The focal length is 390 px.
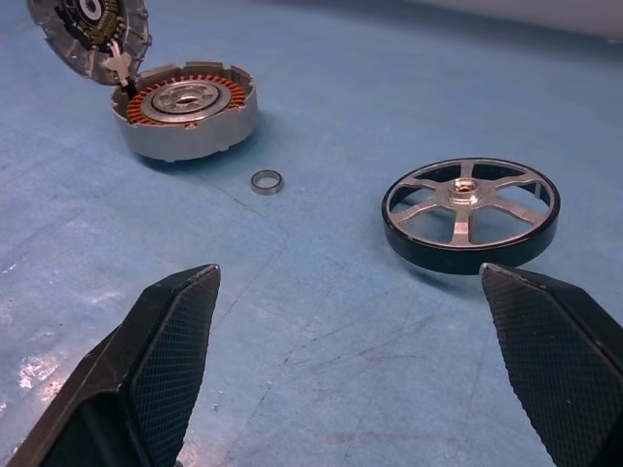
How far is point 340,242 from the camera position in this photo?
0.212 metres

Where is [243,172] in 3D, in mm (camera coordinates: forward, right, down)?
(253, -43, -40)

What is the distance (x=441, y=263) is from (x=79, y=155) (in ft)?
0.825

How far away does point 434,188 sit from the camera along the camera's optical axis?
0.694ft

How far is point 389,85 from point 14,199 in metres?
0.293

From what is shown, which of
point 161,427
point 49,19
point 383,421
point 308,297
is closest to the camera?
point 161,427

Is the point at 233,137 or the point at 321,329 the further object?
the point at 233,137

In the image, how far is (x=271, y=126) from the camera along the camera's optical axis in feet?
0.945

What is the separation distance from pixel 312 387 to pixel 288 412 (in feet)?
0.045

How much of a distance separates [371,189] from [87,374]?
0.202 m

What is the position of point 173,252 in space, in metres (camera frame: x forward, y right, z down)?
(0.209, -0.074, 0.010)

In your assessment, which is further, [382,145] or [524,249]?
[382,145]

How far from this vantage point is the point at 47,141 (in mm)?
280

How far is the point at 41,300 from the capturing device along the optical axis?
0.189 meters

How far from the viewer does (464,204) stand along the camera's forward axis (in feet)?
0.634

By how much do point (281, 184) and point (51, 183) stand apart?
0.501 feet

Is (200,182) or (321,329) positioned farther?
(200,182)

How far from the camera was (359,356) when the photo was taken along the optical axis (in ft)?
0.550

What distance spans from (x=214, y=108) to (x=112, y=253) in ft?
0.374

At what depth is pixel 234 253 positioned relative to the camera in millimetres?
208

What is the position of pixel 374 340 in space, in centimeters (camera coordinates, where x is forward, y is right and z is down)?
(17.3, 3.0, 4.8)

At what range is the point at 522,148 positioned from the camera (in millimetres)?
266

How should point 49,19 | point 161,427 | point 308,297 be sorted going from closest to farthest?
point 161,427 < point 308,297 < point 49,19
